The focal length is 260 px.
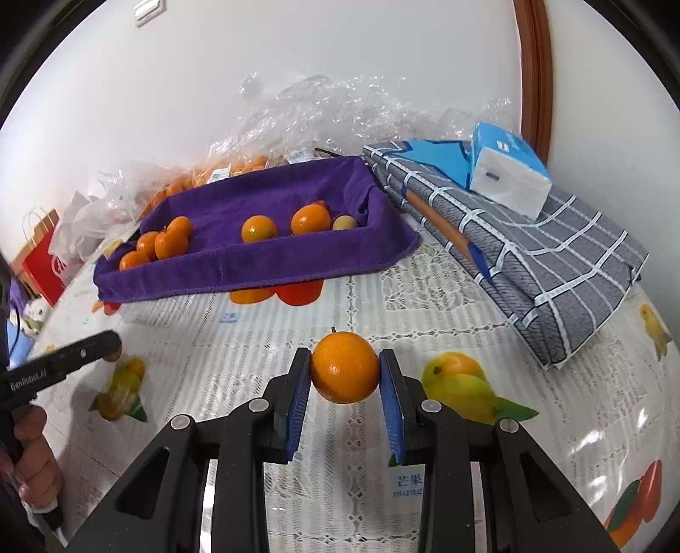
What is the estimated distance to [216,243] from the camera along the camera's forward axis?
0.270 metres

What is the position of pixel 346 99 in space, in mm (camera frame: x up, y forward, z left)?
(351, 390, -3)

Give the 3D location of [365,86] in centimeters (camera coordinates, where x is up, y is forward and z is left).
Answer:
(38.3, 38.2, -3.8)

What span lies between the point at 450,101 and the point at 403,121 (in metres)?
0.132

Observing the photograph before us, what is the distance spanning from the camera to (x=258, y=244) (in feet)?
0.636

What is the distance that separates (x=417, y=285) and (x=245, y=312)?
0.136m

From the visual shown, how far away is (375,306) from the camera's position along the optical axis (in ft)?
0.605

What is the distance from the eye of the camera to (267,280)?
20.7 centimetres

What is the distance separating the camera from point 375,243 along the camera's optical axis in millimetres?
195

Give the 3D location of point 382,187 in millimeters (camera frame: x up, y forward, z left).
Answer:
(126, 305, -46)

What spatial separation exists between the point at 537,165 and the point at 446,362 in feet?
0.785

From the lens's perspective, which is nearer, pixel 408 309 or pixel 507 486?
pixel 507 486

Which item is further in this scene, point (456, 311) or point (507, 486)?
point (456, 311)

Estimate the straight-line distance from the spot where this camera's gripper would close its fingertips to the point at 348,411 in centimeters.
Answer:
3.0

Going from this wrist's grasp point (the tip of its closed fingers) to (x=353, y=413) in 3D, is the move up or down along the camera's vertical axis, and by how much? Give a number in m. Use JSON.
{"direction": "down", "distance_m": 0.030}

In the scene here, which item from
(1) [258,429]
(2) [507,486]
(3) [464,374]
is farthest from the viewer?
(3) [464,374]

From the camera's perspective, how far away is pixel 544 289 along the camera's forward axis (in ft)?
0.416

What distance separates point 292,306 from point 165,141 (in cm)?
57.1

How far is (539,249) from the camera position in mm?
176

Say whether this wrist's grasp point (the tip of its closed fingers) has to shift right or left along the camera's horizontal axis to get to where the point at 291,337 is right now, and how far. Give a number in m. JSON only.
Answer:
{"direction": "left", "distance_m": 0.038}

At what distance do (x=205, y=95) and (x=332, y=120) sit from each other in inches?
11.40

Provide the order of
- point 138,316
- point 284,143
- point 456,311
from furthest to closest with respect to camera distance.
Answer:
point 284,143
point 138,316
point 456,311

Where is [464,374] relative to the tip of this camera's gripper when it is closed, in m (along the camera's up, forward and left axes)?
(-0.013, 0.009, -0.070)

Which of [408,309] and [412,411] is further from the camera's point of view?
[408,309]

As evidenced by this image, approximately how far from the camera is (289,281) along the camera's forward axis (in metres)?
0.208

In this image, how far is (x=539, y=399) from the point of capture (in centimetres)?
11.4

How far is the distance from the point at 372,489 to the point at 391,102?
53.2 cm
